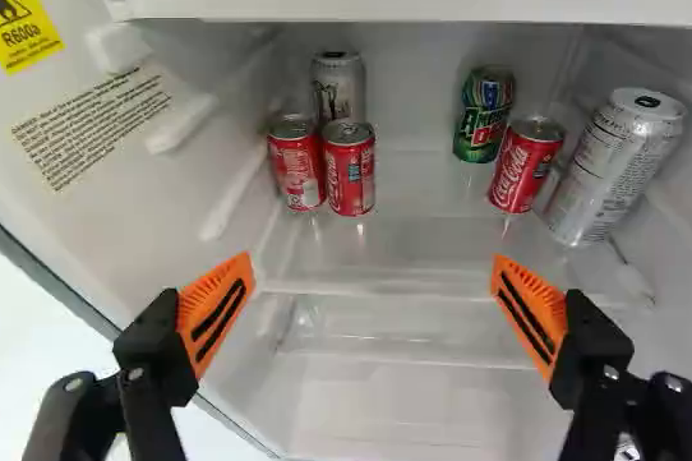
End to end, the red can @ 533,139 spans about 0.11 metres.
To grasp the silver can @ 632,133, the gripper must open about 0.07 metres.
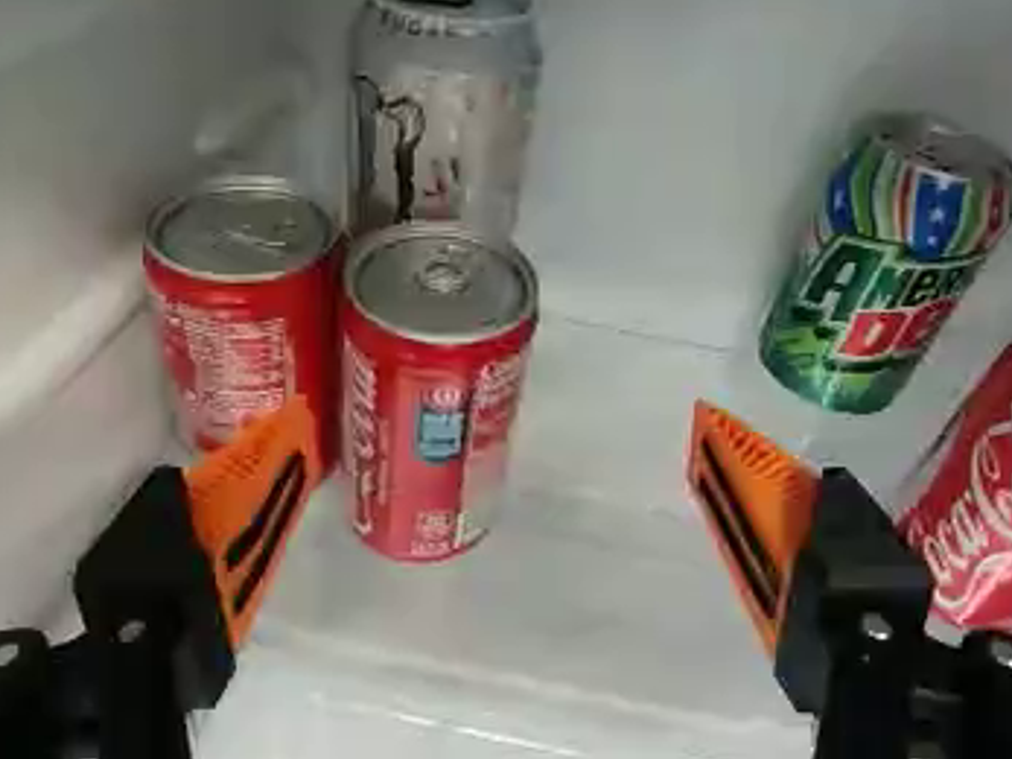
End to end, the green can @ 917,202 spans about 0.13 metres.
